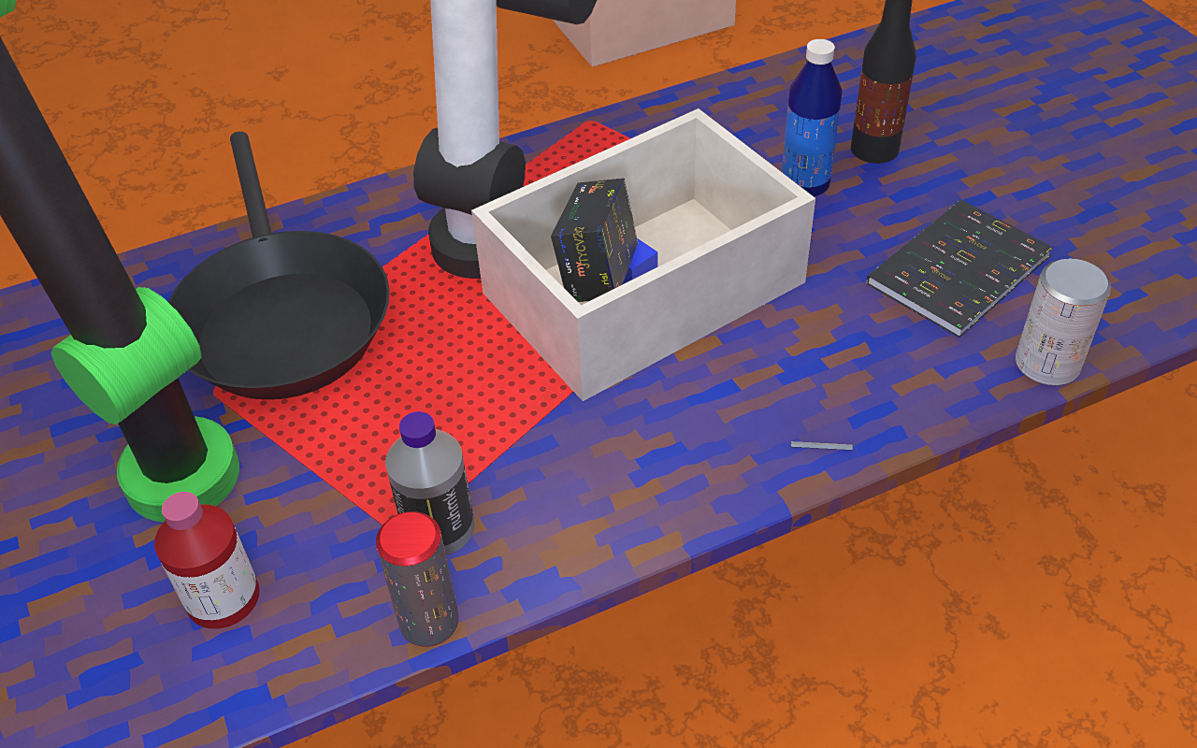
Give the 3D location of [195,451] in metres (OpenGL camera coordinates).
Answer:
(-0.382, -0.073, -1.171)

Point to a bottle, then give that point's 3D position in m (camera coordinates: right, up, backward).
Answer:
(813, 121), at (0.244, 0.287, -1.402)

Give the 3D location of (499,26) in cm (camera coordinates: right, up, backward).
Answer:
(-22.9, 80.6, -286.6)

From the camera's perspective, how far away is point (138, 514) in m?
1.193

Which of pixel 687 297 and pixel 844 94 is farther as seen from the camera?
pixel 844 94

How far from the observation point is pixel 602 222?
1238 millimetres

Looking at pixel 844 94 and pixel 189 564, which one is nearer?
pixel 189 564

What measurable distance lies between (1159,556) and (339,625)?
128.5cm

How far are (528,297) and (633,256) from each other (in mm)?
148

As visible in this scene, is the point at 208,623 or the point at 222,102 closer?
the point at 208,623

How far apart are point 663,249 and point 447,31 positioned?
1.174 ft

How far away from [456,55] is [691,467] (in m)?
0.473

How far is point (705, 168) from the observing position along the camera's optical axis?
142.7 cm

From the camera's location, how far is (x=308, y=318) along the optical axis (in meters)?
1.361

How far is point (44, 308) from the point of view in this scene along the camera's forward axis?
4.575ft

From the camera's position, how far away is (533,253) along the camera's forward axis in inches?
54.13

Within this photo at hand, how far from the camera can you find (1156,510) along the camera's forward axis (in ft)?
6.177

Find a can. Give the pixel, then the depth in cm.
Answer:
[418,578], 100.3 cm

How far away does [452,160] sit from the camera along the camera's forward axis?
4.316 ft
